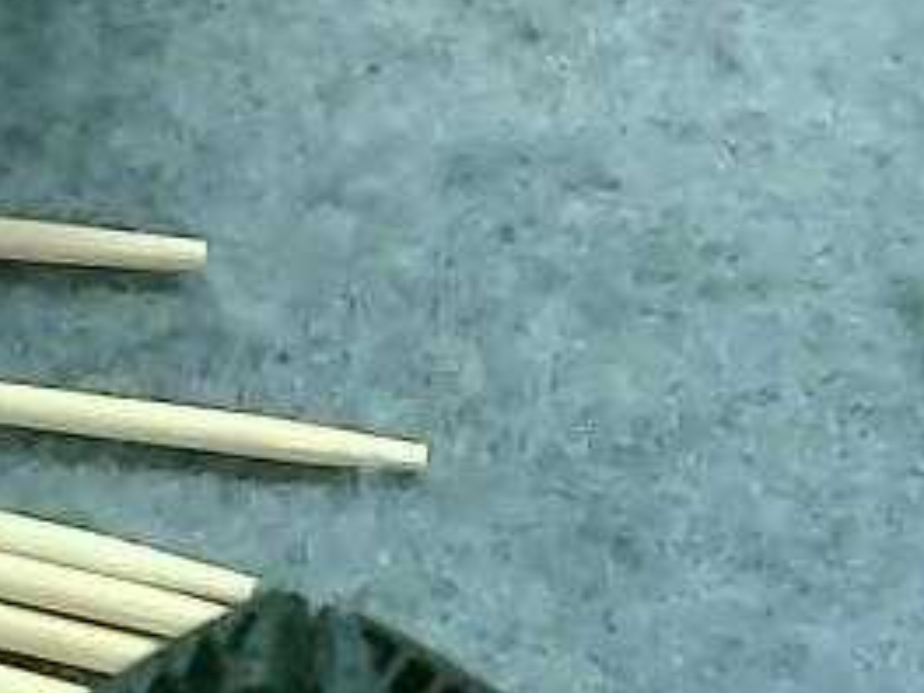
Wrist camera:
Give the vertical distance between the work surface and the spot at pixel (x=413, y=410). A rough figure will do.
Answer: 0 millimeters
